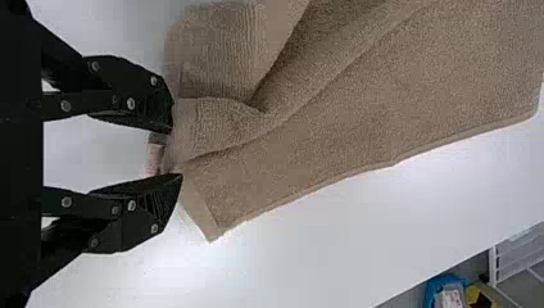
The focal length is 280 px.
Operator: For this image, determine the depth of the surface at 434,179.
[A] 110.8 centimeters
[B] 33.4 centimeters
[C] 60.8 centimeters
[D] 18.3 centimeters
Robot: B
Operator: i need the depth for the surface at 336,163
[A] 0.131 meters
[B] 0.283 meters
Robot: B
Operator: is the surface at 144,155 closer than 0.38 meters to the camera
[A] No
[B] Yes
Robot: B
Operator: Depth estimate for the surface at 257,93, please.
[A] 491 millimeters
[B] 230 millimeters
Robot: B
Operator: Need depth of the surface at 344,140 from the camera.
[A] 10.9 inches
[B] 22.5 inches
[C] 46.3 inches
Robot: A
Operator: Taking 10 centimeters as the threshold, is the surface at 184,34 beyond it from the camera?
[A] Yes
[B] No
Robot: A
